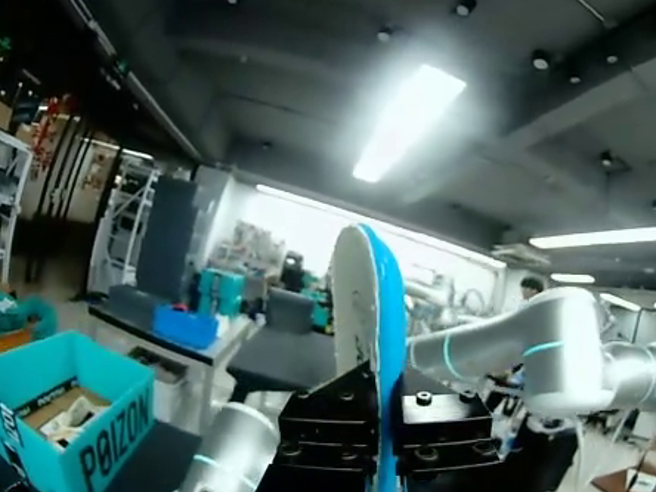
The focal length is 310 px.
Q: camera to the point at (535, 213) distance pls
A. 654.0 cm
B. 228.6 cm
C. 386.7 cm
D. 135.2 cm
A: C.
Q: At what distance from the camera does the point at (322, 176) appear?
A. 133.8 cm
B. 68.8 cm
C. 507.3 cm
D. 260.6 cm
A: C.
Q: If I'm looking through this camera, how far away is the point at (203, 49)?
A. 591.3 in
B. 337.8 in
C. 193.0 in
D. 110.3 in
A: D.
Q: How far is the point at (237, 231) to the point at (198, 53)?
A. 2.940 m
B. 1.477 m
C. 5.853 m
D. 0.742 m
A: A.
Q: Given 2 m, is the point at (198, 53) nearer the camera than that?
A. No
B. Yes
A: A.
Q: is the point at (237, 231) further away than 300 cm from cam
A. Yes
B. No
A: A.
